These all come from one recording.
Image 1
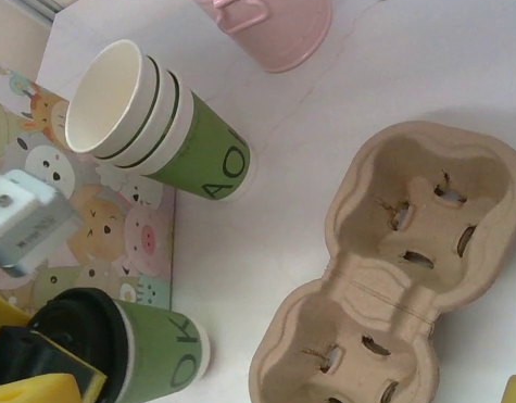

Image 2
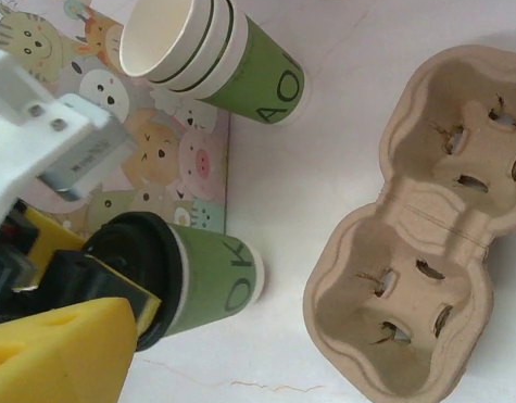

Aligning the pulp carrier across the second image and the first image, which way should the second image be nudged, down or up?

down

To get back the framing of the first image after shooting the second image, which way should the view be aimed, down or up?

up

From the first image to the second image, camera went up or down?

down

